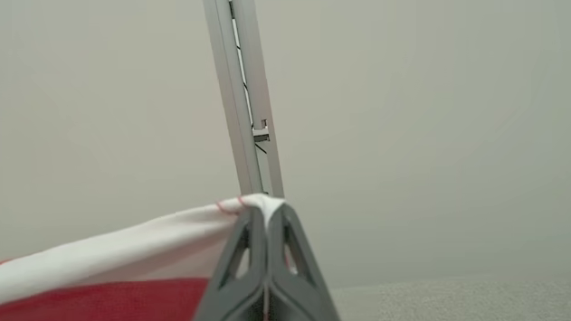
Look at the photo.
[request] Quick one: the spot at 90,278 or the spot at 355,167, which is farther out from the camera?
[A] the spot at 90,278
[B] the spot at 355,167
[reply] [B] the spot at 355,167
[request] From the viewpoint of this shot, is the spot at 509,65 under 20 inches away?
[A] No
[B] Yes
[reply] [A] No
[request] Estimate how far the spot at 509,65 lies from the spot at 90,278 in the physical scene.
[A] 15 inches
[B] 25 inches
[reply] [B] 25 inches
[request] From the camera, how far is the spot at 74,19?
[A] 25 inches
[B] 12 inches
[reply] [A] 25 inches
